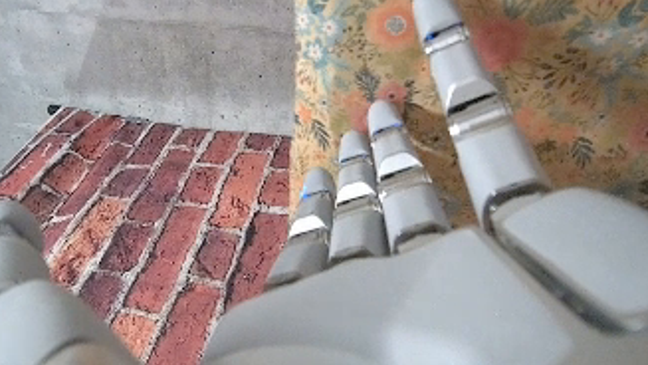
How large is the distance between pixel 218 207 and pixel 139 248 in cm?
13.7

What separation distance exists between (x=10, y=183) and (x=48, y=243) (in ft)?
0.569

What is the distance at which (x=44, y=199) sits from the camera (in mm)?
713

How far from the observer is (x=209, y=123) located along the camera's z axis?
3.162ft

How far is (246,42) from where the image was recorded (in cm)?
84.9

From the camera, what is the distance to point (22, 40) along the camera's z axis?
2.894ft

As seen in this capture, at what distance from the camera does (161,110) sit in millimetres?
953

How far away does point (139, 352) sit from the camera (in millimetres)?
521

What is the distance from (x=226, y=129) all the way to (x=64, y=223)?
39.0cm

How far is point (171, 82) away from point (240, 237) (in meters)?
0.419

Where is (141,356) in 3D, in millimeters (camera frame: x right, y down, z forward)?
(-220, 190, 519)

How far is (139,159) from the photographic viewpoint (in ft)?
2.643

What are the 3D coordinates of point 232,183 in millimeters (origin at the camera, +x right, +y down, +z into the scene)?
(-163, 1, 762)

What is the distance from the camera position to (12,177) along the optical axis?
0.736 metres

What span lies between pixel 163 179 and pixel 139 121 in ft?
0.688

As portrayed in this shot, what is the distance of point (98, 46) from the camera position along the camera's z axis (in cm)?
87.8

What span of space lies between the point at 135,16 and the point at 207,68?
16.9 cm

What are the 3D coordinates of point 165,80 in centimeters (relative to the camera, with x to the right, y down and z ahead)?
(-34.5, -20.4, 91.2)
